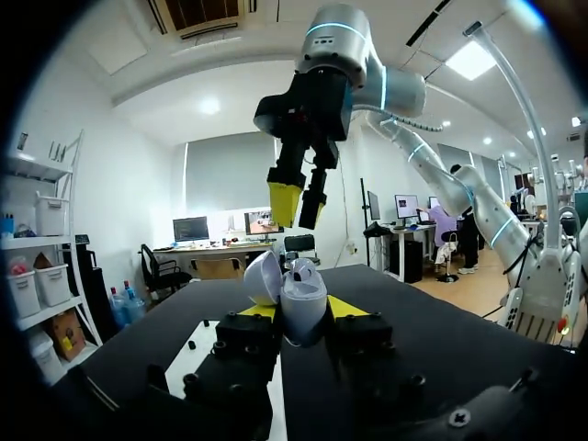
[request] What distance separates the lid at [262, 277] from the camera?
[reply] 97 mm
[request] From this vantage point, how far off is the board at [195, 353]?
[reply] 210 mm
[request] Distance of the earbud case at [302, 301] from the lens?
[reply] 93 mm
